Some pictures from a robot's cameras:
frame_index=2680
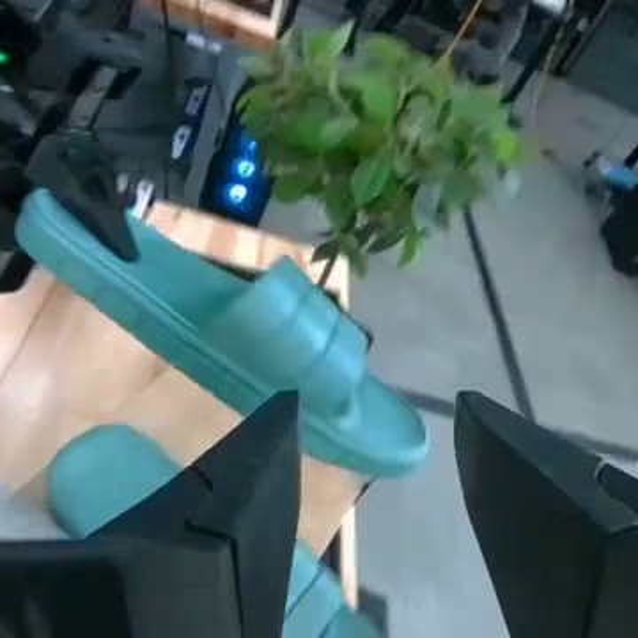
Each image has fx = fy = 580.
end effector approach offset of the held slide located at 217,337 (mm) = 173
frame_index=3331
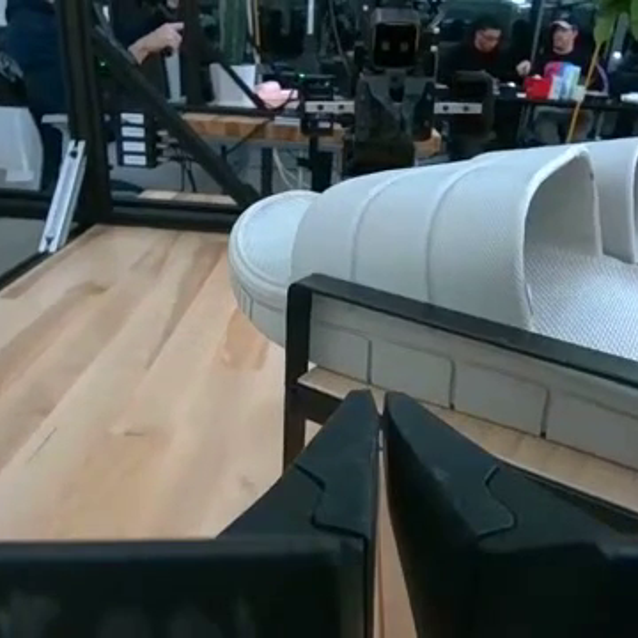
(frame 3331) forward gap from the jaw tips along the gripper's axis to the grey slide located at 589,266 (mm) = 107
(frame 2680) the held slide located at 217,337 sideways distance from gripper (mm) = left by 71
